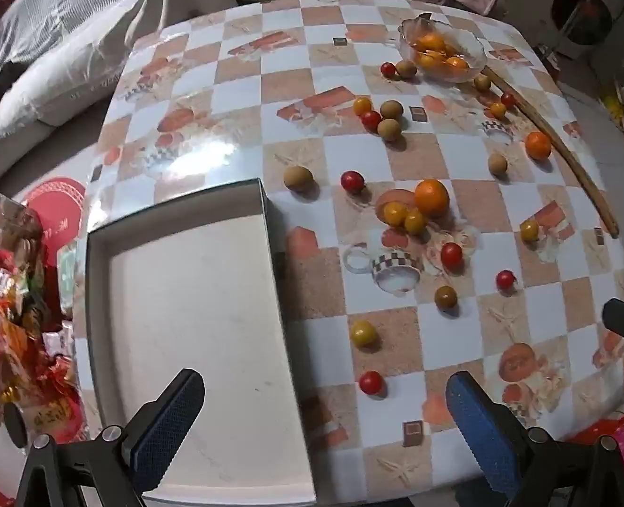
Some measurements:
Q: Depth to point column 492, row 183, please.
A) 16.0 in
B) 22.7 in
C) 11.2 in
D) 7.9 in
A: C) 11.2 in
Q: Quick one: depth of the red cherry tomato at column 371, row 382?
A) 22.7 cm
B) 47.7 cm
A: A) 22.7 cm
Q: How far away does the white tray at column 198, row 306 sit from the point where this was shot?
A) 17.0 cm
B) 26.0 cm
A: B) 26.0 cm
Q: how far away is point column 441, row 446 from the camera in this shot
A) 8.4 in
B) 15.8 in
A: A) 8.4 in
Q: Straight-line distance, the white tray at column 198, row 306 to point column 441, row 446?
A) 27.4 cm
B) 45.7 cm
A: A) 27.4 cm
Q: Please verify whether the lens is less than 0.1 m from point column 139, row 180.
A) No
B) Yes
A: A) No
